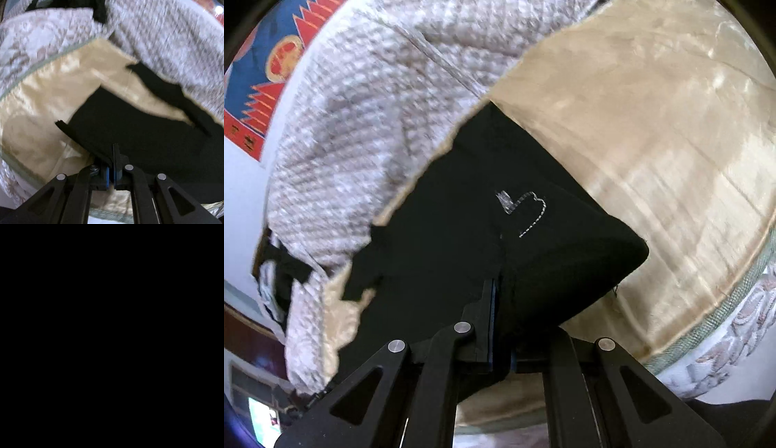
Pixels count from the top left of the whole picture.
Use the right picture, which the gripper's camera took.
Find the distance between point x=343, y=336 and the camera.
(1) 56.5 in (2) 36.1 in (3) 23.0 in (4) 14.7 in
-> 4
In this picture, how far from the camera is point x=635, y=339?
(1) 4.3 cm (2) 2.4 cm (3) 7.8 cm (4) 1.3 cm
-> 3
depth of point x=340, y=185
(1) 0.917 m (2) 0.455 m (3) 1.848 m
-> 2
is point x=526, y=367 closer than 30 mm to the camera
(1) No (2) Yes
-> 1
